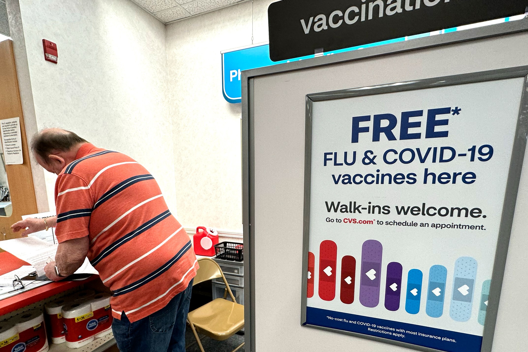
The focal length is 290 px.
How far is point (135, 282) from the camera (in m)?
0.953
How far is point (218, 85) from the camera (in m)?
2.129
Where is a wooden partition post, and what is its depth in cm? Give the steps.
Position in the image: (14, 172)
Edge pixels: (1, 251), (8, 39)
Span in the image = √((8 − 1)² + (251 − 39)²) = 212 px
Actual span ≈ 111.4 cm
Distance = focal length × actual span / span in the image = 290 × 111.4 / 212 = 152.4 cm
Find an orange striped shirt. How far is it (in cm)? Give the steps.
Position in the image: (124, 230)
Edge pixels: (77, 152), (168, 302)
Span in the image = √((168 − 77)² + (302 − 152)²) = 175 px
Actual span ≈ 58.7 cm
Distance = focal length × actual span / span in the image = 290 × 58.7 / 175 = 97.3 cm
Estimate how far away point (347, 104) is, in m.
0.649
